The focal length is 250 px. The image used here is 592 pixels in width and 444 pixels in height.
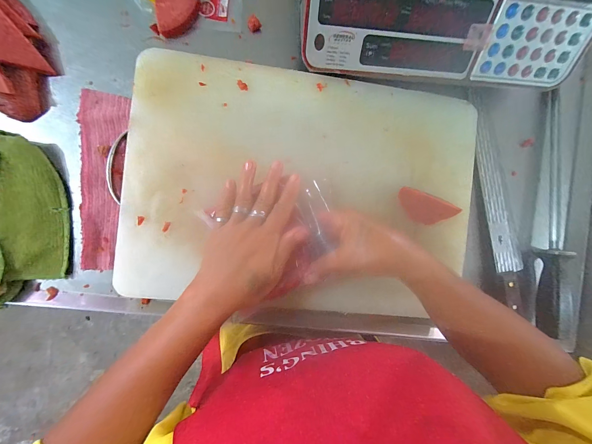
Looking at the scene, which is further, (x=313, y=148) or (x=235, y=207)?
(x=313, y=148)

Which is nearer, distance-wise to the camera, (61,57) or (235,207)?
(235,207)

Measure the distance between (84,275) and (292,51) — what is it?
390 mm

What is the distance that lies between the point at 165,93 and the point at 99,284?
0.25 m

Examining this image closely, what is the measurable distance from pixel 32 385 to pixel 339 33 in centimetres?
160.8

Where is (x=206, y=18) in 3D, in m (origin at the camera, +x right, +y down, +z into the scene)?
(-0.115, -0.262, 0.329)

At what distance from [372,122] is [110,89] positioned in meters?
0.33

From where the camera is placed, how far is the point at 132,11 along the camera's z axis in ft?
1.05

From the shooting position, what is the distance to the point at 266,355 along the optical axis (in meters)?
0.25

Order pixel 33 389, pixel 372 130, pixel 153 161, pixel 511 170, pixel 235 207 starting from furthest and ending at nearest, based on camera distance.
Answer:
pixel 33 389
pixel 511 170
pixel 372 130
pixel 153 161
pixel 235 207

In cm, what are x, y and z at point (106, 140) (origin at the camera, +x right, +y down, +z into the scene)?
(-23.2, -10.0, 31.3)

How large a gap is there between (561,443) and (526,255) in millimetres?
264

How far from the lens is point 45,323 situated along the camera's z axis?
1.04 m

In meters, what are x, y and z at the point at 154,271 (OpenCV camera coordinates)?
(-0.167, 0.058, 0.300)

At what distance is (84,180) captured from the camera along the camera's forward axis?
1.018 feet

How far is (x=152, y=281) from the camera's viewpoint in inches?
11.81

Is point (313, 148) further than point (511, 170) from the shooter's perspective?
No

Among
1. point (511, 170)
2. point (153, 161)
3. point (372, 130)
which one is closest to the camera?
point (153, 161)

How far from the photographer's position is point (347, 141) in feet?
1.07

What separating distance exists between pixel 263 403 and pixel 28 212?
0.35m

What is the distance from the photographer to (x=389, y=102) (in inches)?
13.00

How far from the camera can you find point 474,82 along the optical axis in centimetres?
32.1

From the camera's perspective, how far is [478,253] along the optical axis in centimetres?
37.2
